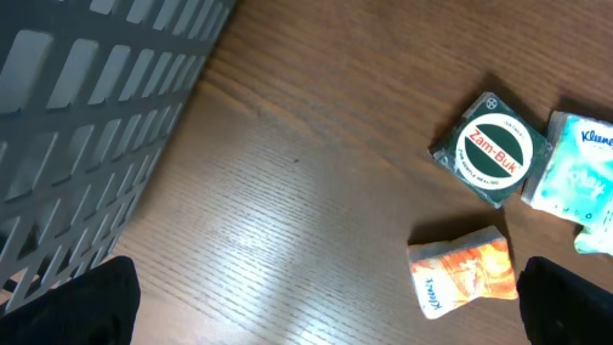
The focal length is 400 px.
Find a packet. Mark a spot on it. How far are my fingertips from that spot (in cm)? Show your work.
Where the fingertips would meet: pixel (320, 281), depth ~ 9.5 cm
Packet: pixel (460, 267), depth ~ 28.9 cm
Ahead = object depth - fingertip depth = 28.9 - 9.5 = 19.4 cm
Right of the fingertips ~ 10.1 cm
Down from the fingertips ~ 5.9 cm
Straight-line distance = sqrt(ahead**2 + right**2 + down**2) = sqrt(19.4**2 + 10.1**2 + 5.9**2) = 22.7 cm
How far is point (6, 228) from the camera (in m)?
0.149
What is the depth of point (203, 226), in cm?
33.5
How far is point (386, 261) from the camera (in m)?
0.328
